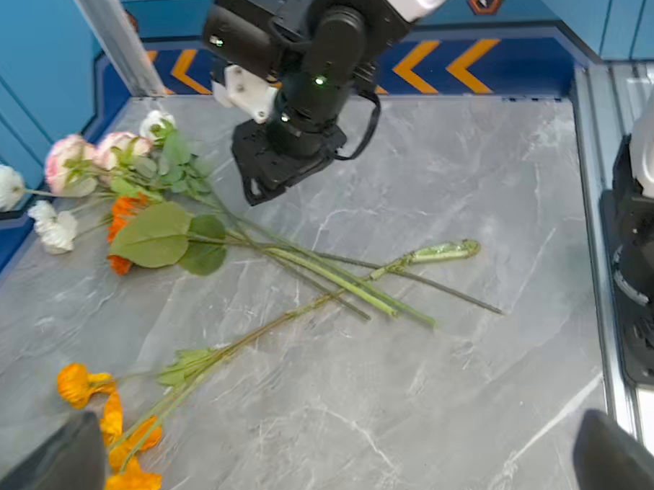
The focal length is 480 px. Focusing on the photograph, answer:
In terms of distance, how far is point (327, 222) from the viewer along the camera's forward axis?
1.956 ft

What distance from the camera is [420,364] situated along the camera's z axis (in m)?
0.482

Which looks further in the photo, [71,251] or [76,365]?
[71,251]

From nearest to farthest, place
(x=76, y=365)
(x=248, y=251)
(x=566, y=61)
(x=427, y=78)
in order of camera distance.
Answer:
1. (x=76, y=365)
2. (x=248, y=251)
3. (x=566, y=61)
4. (x=427, y=78)

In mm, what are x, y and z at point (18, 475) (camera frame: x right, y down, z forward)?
(-47, 32, 82)

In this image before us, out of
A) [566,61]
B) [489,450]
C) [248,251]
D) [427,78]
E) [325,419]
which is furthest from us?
[427,78]

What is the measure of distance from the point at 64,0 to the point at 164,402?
0.596 metres

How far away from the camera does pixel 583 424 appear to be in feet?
0.329

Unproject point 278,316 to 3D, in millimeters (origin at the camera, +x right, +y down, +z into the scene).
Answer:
(-51, 67, 539)

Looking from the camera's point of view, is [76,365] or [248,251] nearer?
[76,365]

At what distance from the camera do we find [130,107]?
0.827 m

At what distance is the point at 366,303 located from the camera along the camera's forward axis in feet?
1.733

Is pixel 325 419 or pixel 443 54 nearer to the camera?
pixel 325 419

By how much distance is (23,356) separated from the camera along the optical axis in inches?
23.19

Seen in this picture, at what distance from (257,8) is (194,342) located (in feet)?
1.132

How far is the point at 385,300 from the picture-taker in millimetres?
523

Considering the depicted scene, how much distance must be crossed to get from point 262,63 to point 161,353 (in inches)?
12.89

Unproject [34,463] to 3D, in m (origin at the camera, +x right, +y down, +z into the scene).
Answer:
(-0.046, 0.031, 0.084)

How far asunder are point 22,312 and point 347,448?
0.435m

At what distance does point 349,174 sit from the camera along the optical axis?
0.631m

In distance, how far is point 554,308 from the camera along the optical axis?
479mm

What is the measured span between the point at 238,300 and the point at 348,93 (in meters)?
0.283

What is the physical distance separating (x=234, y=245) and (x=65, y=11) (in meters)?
0.471
